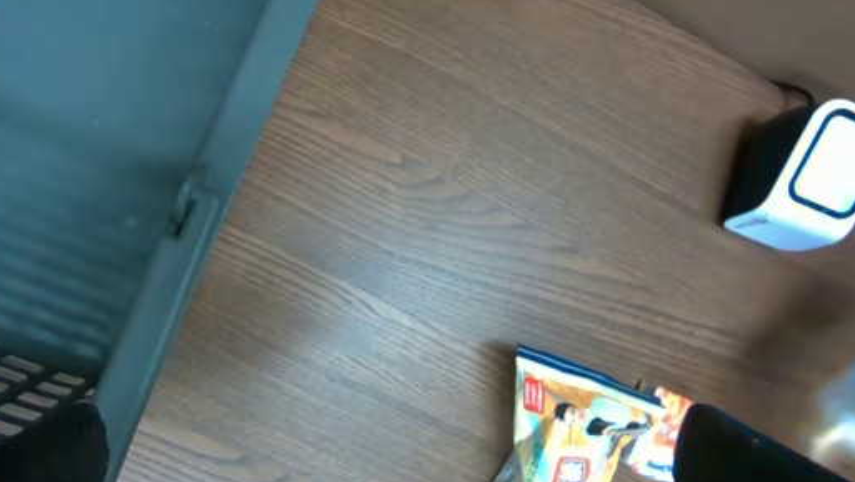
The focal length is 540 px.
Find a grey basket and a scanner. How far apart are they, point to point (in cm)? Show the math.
Grey basket: pixel (45, 192), depth ≈ 42.5 cm
Scanner: pixel (817, 179), depth ≈ 47.1 cm
Offset in the image plane ≈ 64.9 cm
Depth offset = 47.1 - 42.5 = 4.6 cm
Total distance = √(offset in the image plane² + depth offset²) = √(64.9² + 4.6²) = 65.1 cm
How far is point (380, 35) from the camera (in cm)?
48.9
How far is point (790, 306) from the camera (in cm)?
54.0
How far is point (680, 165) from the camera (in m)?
0.531
